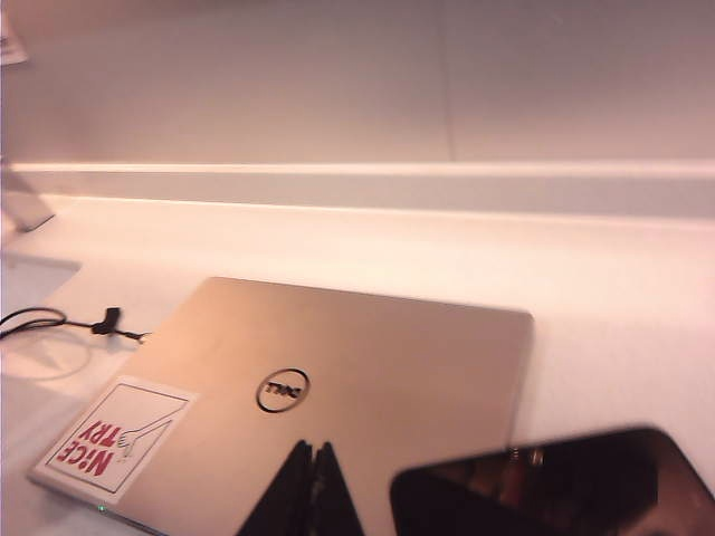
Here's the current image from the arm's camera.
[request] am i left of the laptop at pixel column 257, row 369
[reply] no
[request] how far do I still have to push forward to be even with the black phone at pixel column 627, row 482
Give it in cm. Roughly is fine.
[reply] approximately 12 centimeters
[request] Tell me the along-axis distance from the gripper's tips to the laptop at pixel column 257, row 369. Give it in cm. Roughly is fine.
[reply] approximately 24 centimeters
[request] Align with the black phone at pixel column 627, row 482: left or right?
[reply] right
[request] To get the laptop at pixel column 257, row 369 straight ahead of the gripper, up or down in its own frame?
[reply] down
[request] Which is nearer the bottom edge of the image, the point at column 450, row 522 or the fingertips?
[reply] the point at column 450, row 522
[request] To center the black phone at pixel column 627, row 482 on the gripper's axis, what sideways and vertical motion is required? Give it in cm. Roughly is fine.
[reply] 15 centimeters right and 17 centimeters down
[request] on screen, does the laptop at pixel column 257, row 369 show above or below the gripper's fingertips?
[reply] above
